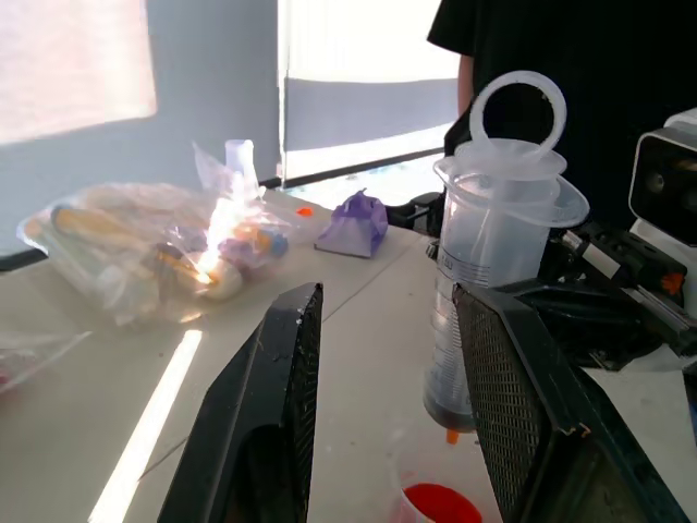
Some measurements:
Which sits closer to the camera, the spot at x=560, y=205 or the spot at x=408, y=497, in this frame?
spot at x=560, y=205
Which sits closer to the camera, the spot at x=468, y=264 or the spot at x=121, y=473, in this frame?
spot at x=468, y=264
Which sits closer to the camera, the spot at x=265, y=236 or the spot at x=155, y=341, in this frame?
spot at x=155, y=341
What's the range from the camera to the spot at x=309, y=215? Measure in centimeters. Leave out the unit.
74.6
